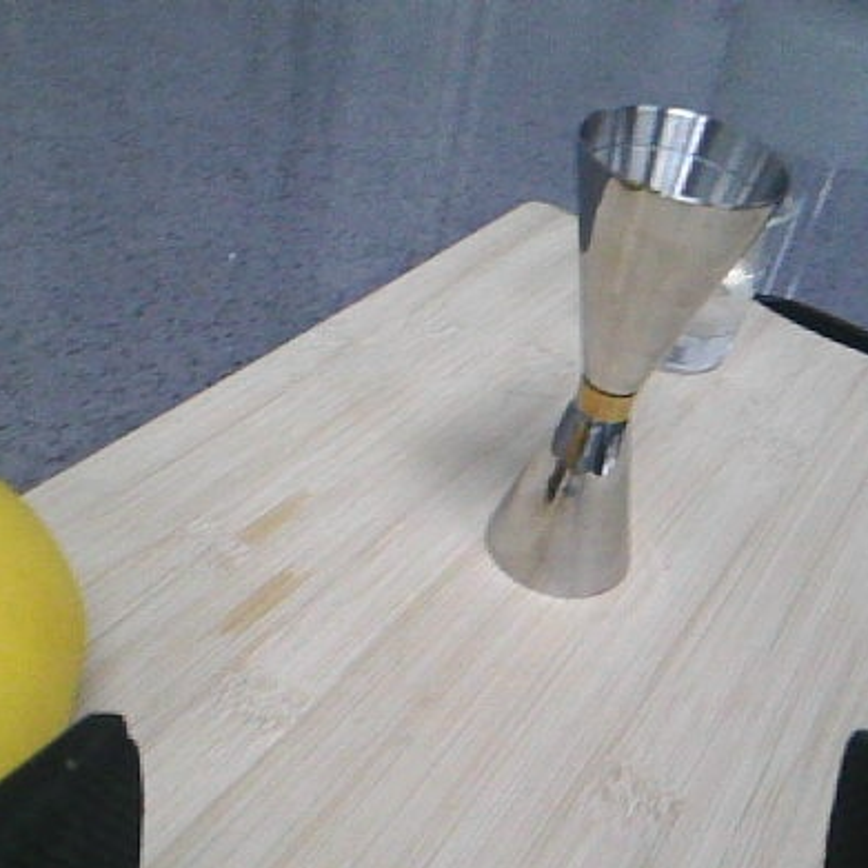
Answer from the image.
[INFO] TCP lateral offset to the jigger at pixel 644,156: right by 0.036 m
[INFO] the jigger at pixel 644,156 distance along gripper axis: 0.157 m
[INFO] the wooden board at pixel 473,820 L-R distance from jaws: left by 0.003 m
[INFO] end effector approach distance the wooden board at pixel 473,820: 0.096 m
[INFO] wrist-cam vertical offset from the gripper's centerline to the jigger at pixel 644,156: up by 0.055 m
[INFO] Tool tip up/down in camera frame to the wooden board at pixel 473,820: down
